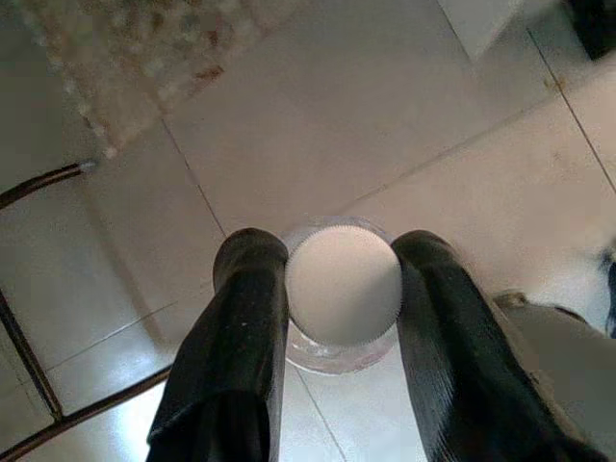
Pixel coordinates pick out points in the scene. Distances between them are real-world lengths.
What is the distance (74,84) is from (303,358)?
0.90 meters

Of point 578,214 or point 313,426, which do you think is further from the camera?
point 313,426

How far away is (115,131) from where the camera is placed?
0.78 m

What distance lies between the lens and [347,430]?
2.395 ft

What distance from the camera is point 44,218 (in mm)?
847

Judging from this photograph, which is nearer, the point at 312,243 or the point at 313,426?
the point at 312,243

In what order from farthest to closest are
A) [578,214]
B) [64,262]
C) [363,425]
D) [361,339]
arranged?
[64,262] > [363,425] > [578,214] > [361,339]

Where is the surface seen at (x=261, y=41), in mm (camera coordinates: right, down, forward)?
(-90, -324, 681)

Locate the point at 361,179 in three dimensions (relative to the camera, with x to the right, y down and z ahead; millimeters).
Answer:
(82, -84, 667)

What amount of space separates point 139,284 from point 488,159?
0.70 m

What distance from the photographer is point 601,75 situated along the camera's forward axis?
1.891 feet

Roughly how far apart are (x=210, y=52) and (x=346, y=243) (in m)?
0.72

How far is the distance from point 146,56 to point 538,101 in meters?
0.68

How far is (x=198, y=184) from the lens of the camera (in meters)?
0.75

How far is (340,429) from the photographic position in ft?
2.41

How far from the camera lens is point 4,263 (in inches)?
34.47

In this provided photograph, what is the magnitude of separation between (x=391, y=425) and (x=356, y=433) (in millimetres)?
67

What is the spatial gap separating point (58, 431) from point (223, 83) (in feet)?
2.21

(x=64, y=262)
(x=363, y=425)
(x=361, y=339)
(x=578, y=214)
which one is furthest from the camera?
(x=64, y=262)

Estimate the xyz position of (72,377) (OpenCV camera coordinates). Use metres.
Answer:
(-0.538, 0.333, 0.875)

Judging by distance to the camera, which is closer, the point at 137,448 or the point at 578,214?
the point at 578,214

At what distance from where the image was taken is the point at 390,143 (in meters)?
0.65

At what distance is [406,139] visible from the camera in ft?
2.11
